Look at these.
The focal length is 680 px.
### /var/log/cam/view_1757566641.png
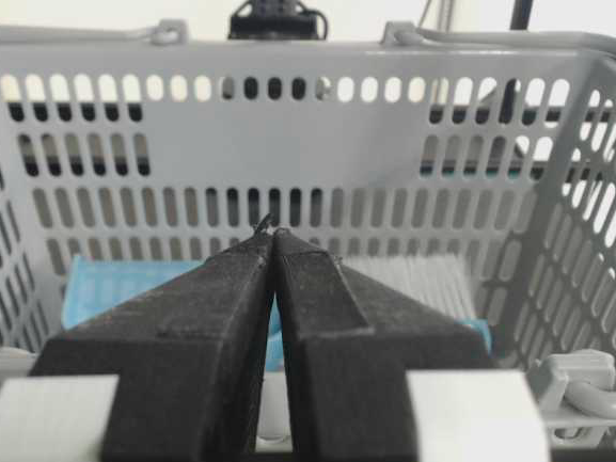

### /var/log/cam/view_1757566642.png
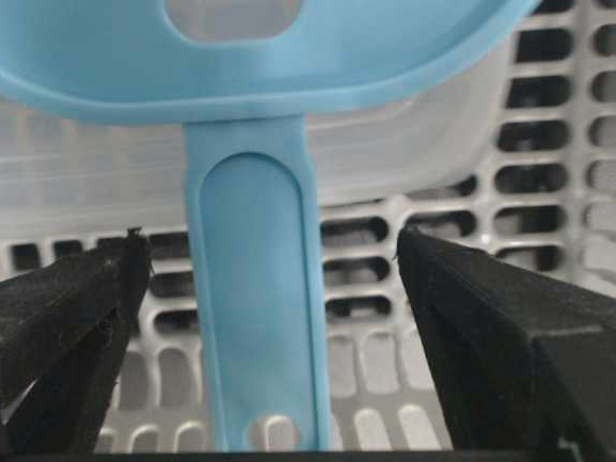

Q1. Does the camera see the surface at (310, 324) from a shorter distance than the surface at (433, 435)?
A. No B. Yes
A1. B. Yes

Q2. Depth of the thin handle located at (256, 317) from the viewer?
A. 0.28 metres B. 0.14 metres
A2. B. 0.14 metres

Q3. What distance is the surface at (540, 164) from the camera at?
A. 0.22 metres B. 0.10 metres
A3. A. 0.22 metres

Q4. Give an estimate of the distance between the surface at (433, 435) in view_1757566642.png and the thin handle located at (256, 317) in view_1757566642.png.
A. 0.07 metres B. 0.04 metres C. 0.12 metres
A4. C. 0.12 metres

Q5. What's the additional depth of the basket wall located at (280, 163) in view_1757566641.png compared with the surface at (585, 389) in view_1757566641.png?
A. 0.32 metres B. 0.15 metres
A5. A. 0.32 metres

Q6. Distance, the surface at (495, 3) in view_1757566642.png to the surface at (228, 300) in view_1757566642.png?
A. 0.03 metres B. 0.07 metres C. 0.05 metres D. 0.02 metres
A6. B. 0.07 metres

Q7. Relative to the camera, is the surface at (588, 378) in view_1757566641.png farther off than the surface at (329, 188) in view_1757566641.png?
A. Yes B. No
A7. B. No

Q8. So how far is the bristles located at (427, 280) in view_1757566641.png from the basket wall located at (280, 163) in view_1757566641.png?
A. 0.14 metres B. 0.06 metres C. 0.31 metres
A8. A. 0.14 metres

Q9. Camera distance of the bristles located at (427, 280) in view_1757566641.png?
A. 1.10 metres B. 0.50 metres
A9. B. 0.50 metres

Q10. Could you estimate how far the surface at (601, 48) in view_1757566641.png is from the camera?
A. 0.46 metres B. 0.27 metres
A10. A. 0.46 metres

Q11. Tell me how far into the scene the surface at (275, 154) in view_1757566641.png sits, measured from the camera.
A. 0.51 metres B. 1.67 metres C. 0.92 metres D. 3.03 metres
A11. A. 0.51 metres

